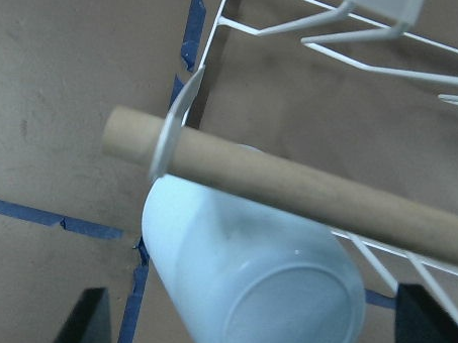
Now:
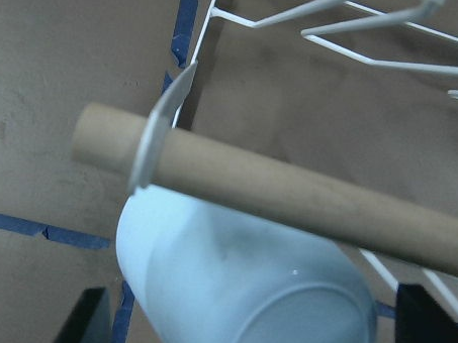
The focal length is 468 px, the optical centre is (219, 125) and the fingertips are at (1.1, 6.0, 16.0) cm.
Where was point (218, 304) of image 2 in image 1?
[221, 276]
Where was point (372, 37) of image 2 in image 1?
[368, 45]
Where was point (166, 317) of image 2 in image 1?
[178, 286]
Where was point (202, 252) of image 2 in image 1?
[210, 233]
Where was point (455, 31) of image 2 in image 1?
[447, 40]
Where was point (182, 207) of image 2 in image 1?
[194, 194]
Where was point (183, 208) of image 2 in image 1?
[194, 195]
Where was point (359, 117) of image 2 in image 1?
[356, 118]
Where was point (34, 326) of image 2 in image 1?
[52, 311]
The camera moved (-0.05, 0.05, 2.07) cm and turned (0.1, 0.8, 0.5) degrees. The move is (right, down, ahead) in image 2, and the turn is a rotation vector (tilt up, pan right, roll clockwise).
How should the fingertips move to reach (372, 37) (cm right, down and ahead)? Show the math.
Same point in image 1: (368, 45)
Lens distortion: small
Without the rotation = (368, 45) rotated by (-0.1, -0.8, -0.5) degrees = (360, 45)
Shift in x = 360 - 372 = -12 px
Pixels from centre = 360 - 219 = 141 px
Depth = (focal length · move right - pixels from centre · move ahead) / shift = (468 · (-0.05) - 141 · 2.07) / (-12) = (-23.4 - 291.87) / (-12) = -315.27 / (-12) = 26.3 cm
Right of the camera = (x - centre x) · depth / focal length = (372 - 219) · 26.3 / 468 = 8.6 cm
Down from the camera = (y - centre y) · depth / focal length = (37 - 125) · 26.3 / 468 = -4.9 cm
Offset = (right, down, depth) - fingertips = (8.6, -4.9, 26.3) - (1.1, 6.0, 16.0) = (7.5, -10.9, 10.3) cm
Between the fingers? no
